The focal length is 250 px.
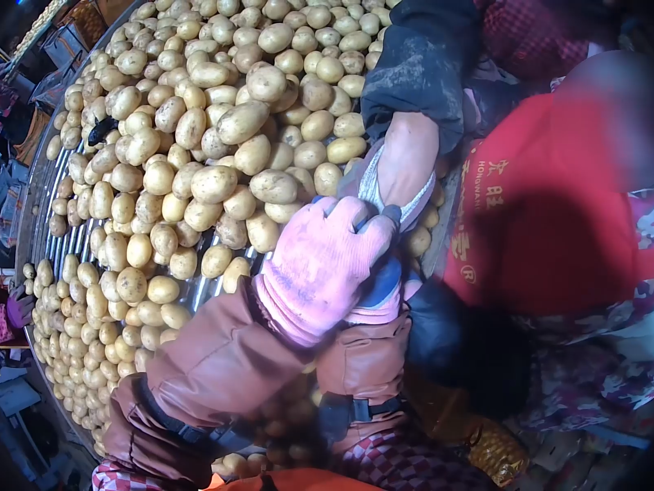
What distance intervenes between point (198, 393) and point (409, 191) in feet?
0.848

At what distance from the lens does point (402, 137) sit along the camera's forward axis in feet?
0.670

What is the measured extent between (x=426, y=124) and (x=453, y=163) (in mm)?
230

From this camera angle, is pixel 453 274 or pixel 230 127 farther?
pixel 453 274

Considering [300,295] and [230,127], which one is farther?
[230,127]

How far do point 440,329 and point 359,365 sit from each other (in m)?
0.114

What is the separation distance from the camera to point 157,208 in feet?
1.014

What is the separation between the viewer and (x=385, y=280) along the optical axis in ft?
0.807

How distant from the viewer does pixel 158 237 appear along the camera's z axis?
0.293 metres

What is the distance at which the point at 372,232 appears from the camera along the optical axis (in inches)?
7.25

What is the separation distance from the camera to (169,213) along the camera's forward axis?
1.037ft

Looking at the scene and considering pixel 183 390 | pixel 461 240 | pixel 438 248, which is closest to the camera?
pixel 183 390

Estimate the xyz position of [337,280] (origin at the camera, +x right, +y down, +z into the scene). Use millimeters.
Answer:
(7, 24, 171)

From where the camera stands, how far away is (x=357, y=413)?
270 mm

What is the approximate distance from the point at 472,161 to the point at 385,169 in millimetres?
190

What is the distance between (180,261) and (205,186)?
0.458 feet

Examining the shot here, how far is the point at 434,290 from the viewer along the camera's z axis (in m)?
0.341

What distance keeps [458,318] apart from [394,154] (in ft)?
0.720

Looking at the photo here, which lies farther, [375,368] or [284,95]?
[284,95]

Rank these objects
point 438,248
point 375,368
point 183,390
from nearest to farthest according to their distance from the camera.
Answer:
point 183,390 → point 375,368 → point 438,248

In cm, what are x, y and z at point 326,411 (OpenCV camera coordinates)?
(0.0, 19.0, 24.3)

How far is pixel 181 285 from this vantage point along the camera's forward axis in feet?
1.220

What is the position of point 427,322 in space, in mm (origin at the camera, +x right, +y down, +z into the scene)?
(128, 98, 292)
